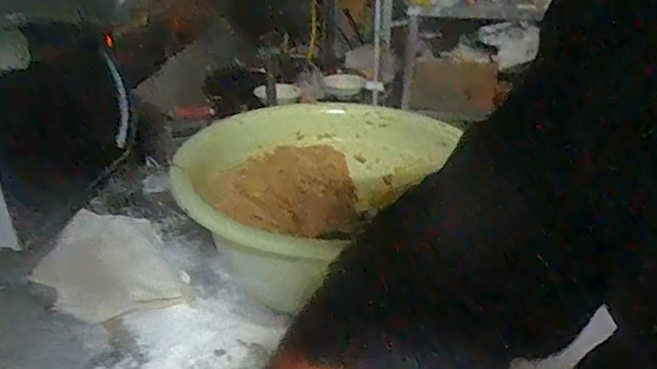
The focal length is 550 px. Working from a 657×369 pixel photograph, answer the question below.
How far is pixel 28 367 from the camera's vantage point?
0.636 m

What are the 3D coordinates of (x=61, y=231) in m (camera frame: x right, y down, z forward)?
(-0.407, 0.072, 0.844)

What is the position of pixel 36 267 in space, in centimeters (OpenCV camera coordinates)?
(-41.2, 11.8, 78.1)

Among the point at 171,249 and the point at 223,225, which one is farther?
the point at 171,249

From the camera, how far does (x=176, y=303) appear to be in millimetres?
734

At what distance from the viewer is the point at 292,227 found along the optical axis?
86.5 cm

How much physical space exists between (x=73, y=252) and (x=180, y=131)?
0.757 feet

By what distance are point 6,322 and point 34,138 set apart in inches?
9.91

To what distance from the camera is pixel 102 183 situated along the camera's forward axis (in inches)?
35.73

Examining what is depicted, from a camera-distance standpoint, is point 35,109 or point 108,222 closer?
point 35,109

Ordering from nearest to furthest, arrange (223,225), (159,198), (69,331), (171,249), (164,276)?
1. (223,225)
2. (69,331)
3. (164,276)
4. (171,249)
5. (159,198)

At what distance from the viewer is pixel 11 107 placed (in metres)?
0.714

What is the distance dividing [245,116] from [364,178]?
231 millimetres

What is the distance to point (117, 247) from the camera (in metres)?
0.797

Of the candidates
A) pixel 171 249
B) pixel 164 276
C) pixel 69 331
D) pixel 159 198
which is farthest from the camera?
pixel 159 198

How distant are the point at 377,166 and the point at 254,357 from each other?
0.423 meters

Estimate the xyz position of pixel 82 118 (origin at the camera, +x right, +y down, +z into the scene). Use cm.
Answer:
(-33.6, -9.1, 75.7)

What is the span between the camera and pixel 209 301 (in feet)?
2.439

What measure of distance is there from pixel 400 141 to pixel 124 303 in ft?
1.644

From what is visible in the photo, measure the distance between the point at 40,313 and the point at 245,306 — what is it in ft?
0.863

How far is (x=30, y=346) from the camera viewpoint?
66.8 centimetres

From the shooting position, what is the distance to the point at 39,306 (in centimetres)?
72.5

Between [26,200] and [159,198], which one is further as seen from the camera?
[159,198]
